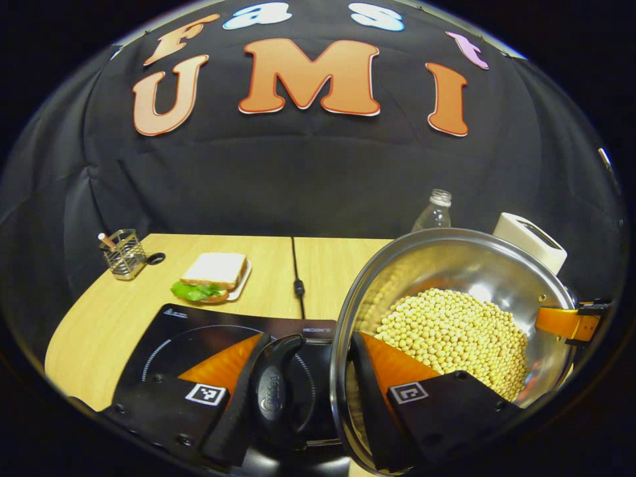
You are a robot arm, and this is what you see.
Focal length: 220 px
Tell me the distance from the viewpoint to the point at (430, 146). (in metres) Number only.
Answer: 0.444
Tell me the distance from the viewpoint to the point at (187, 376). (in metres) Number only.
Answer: 0.065
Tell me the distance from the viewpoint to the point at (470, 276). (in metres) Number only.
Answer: 0.200
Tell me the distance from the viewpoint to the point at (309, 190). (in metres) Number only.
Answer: 0.534
